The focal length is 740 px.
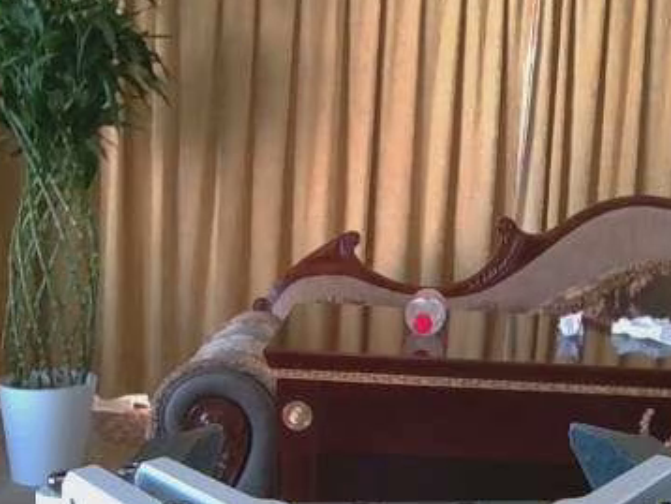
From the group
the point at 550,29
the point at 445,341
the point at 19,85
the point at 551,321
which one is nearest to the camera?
the point at 445,341

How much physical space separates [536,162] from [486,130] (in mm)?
264

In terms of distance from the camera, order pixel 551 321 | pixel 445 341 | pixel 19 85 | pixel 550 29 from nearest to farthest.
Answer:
pixel 445 341 → pixel 551 321 → pixel 19 85 → pixel 550 29

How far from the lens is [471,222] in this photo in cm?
316.7

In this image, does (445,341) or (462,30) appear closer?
(445,341)

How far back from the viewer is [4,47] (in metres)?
2.370

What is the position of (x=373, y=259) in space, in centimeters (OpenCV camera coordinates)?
(16.9, 3.4, 321.0)

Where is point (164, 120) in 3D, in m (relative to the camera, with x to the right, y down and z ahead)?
(-0.731, -0.561, 3.199)

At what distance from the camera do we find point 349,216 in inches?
126.44

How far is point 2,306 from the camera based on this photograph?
3306 mm

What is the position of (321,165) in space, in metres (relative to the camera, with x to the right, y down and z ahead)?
(-0.058, -0.371, 3.203)

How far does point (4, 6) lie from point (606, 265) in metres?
2.176

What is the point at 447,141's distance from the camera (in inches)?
124.42

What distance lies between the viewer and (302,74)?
124.86 inches

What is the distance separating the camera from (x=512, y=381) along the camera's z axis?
1073 millimetres

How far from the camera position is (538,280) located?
2.620m

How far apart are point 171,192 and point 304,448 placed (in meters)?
2.283

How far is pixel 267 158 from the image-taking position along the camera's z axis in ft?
10.523

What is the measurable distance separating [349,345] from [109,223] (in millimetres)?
2315

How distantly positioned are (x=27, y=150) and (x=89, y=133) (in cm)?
20.5

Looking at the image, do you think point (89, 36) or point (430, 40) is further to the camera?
point (430, 40)

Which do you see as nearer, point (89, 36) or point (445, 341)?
point (445, 341)

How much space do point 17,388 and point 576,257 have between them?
6.533 ft
